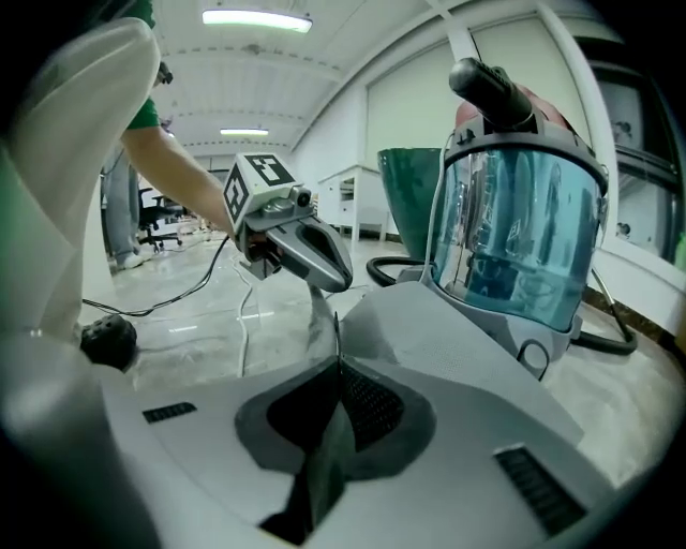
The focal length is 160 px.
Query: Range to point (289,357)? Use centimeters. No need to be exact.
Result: Approx. 22 cm.
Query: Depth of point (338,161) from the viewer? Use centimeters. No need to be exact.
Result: Approx. 244 cm.
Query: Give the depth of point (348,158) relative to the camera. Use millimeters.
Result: Approx. 2183 mm.
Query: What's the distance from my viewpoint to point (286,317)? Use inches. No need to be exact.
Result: Approx. 12 in.
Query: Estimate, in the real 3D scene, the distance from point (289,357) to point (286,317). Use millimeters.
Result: Approx. 110 mm.
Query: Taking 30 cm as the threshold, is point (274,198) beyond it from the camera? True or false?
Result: False.
